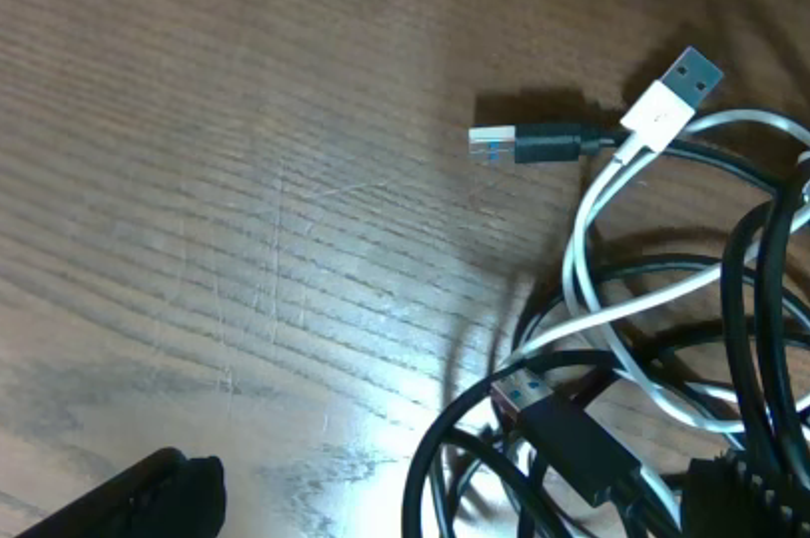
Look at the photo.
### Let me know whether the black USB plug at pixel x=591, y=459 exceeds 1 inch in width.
No

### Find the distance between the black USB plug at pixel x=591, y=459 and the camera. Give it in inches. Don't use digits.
Six inches

